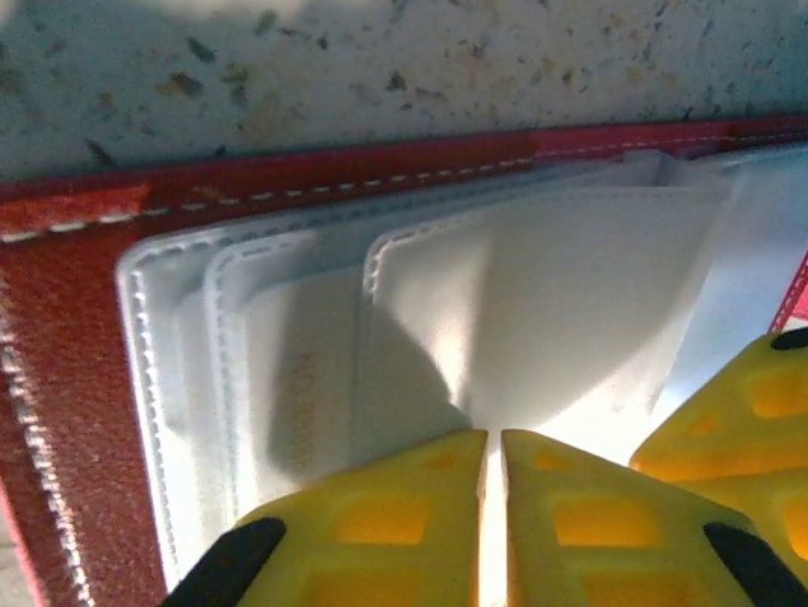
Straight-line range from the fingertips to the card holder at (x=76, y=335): 6.1 cm.
